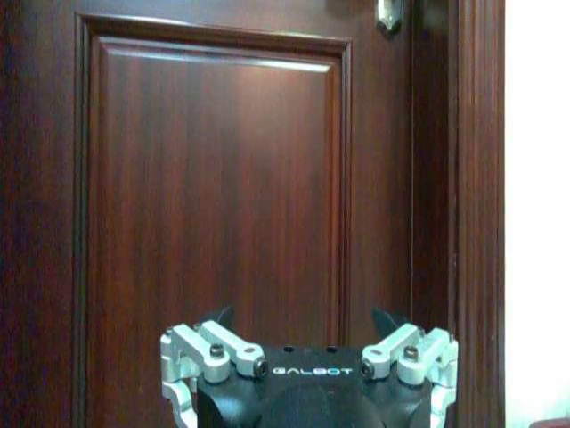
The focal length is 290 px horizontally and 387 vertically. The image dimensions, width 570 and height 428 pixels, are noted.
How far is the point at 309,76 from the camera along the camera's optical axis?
1.687ft

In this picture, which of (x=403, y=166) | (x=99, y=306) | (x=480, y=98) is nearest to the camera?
(x=480, y=98)

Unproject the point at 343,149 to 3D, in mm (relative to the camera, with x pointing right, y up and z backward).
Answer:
(97, 91, -521)

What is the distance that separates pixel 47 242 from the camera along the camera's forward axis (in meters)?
0.448

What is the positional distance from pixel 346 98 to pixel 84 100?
43.3 cm

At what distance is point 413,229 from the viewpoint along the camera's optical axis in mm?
527

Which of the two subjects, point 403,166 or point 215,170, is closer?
point 215,170

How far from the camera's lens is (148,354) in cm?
47.3

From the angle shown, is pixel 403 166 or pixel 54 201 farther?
pixel 403 166

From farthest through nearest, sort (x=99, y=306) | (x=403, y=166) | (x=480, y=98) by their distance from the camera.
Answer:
1. (x=403, y=166)
2. (x=99, y=306)
3. (x=480, y=98)

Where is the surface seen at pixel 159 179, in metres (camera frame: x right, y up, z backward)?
(-0.213, 0.046, -0.477)

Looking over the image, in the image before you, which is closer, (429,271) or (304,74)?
(429,271)

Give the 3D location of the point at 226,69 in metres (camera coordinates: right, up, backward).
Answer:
(-0.106, 0.188, -0.494)

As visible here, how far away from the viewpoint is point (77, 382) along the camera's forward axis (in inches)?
17.98

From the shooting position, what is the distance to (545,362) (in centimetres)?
45.2

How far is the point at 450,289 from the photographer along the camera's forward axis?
431 mm

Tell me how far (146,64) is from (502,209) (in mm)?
576

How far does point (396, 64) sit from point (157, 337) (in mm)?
554

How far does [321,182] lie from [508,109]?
1.003ft

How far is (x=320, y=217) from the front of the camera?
0.516m

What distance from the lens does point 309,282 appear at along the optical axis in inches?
20.12

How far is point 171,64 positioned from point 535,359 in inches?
26.81

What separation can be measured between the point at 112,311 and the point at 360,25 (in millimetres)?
562
